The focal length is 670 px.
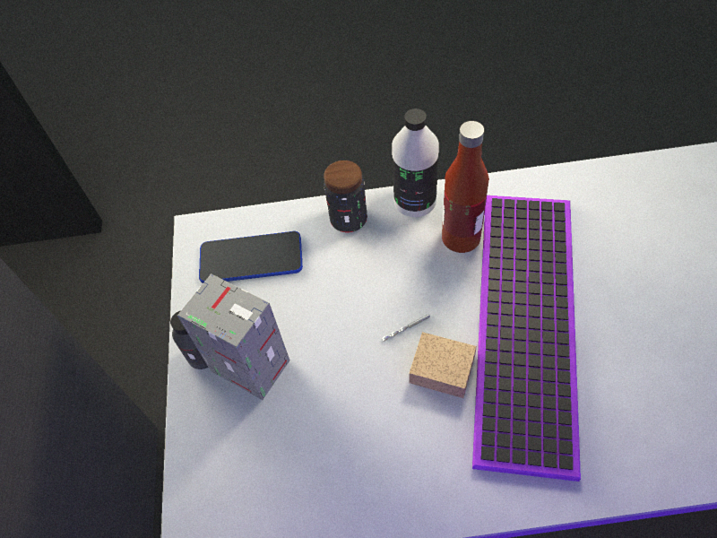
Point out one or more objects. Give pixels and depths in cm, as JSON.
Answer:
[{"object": "box", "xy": [236, 335], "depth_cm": 78.6}, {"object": "phone", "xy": [251, 256], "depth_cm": 103.5}, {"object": "bottle", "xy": [415, 166], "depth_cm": 96.5}]

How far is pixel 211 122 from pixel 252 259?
1621 millimetres

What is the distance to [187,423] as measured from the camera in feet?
2.963

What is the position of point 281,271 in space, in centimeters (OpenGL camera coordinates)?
(-11.6, -0.3, -101.7)

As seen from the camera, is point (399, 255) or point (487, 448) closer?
point (487, 448)

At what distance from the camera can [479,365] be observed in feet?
2.969

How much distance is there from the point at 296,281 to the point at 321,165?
1.396 m

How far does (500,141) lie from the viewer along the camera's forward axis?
2.361 meters

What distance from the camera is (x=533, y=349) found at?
90.9cm

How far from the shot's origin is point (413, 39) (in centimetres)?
268.8

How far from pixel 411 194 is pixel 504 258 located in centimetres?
16.8

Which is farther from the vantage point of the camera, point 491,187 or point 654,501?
point 491,187

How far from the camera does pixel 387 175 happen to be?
7.584 feet

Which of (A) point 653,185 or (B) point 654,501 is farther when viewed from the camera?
(A) point 653,185

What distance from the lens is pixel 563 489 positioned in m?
0.823

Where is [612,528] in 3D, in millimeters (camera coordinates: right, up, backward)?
(623, -636, -1645)

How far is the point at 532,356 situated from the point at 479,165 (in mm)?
265

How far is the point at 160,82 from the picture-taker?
2652mm
